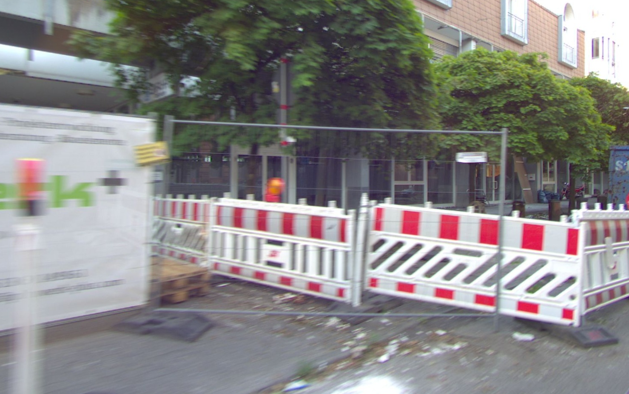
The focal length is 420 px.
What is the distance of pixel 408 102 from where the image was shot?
6.84 metres

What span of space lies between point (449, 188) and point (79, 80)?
636 inches

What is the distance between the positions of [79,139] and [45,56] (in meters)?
7.31

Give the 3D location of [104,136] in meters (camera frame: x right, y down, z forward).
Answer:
(-1.88, -0.52, 3.73)

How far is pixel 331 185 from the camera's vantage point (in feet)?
50.7

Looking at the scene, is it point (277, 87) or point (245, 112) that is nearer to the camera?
point (277, 87)

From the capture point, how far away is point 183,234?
651 centimetres

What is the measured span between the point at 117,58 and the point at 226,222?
8.32 ft

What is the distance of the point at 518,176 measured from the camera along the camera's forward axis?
25.1 metres

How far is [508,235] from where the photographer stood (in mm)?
10195

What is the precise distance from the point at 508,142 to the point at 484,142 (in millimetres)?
1832

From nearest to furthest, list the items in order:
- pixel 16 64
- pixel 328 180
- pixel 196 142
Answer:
pixel 196 142
pixel 16 64
pixel 328 180

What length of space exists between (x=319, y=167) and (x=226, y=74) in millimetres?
9145

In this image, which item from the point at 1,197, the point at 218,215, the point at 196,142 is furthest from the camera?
the point at 196,142

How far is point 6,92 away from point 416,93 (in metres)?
11.1

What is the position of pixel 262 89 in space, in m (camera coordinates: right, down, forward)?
(-0.92, -1.82, 7.32)

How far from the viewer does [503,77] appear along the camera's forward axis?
9.18 metres

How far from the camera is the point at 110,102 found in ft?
42.2

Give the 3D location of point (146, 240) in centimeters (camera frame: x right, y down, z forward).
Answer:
(-304, 75, 764)

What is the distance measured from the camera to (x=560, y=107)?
30.2 feet

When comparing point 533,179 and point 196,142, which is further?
point 533,179

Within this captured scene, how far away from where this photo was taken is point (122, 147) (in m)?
3.83

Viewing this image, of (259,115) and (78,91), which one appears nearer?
(259,115)
